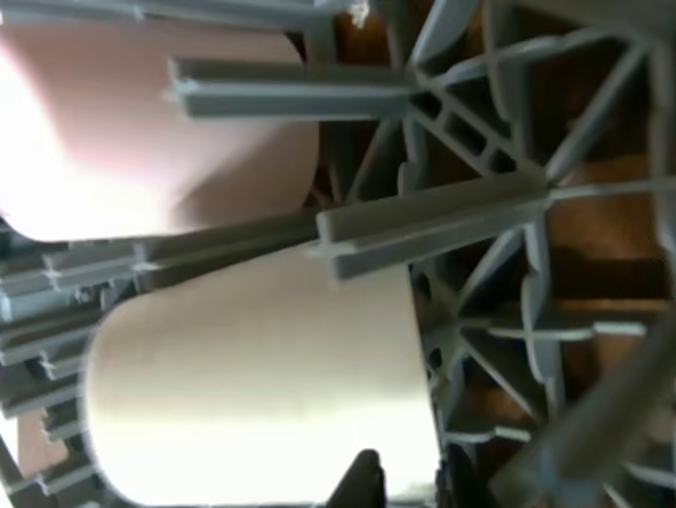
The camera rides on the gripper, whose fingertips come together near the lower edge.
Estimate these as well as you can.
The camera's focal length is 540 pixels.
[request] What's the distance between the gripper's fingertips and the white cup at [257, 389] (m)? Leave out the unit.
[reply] 0.040
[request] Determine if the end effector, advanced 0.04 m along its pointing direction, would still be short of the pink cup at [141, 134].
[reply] yep
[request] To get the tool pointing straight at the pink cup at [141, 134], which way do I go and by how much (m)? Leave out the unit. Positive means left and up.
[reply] [0.068, 0.051]
